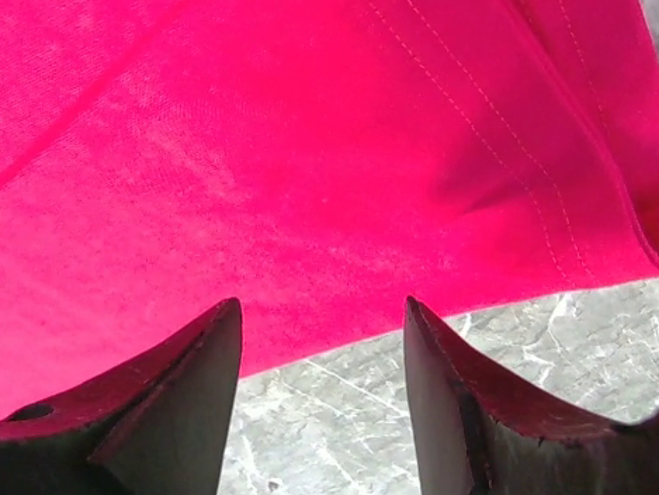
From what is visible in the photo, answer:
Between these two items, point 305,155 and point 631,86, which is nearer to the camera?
point 631,86

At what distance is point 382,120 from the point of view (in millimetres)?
139

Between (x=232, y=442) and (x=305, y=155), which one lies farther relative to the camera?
(x=232, y=442)

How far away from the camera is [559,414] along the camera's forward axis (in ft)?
0.237

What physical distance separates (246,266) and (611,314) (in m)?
0.123

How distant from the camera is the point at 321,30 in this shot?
4.89 inches

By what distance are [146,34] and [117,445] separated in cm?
10.0

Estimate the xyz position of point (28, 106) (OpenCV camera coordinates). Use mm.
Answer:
(-82, -39, 151)

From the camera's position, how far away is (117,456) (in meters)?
0.069

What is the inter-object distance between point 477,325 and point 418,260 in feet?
0.138

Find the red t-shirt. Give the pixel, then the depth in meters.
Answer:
(231, 120), 0.145 meters

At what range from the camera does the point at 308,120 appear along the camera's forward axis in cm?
14.2

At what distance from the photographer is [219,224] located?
17.4 centimetres

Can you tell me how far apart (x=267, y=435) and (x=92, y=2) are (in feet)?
0.707

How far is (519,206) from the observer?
0.147 metres

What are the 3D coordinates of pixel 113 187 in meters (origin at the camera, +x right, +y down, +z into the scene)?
(-0.066, -0.018, 0.168)

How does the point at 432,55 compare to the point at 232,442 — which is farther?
the point at 232,442

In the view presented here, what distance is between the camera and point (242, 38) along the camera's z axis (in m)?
0.129
